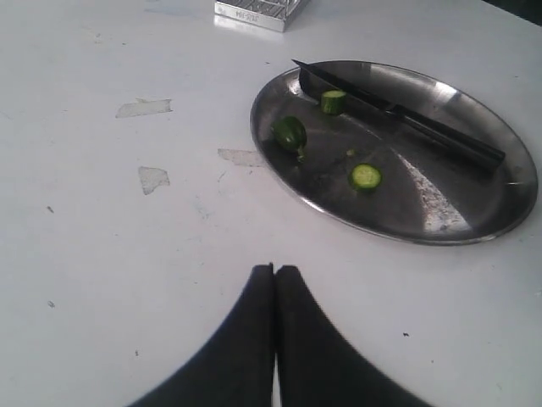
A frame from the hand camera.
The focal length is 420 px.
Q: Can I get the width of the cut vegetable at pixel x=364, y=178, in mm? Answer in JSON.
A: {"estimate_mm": 25}
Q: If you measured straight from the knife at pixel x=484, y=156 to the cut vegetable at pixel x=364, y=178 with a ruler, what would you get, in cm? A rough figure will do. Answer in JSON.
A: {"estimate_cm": 11}
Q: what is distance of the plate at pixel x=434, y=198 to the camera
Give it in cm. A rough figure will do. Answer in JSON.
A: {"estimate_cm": 34}
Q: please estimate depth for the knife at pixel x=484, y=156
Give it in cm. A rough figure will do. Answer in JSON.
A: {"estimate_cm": 36}
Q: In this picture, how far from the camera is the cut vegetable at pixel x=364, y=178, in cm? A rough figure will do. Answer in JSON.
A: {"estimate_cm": 33}
